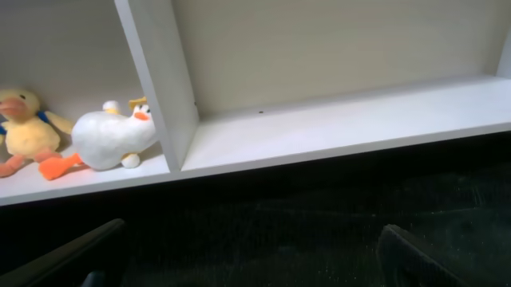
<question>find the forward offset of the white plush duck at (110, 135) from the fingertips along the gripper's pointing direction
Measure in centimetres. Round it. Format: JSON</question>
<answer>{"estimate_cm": 22}</answer>
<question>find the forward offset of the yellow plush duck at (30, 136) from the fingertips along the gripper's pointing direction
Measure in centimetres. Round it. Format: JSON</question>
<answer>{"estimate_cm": 27}</answer>
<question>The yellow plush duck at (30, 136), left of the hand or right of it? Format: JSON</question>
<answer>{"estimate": "left"}</answer>
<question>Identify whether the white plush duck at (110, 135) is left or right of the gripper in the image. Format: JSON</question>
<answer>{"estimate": "left"}</answer>
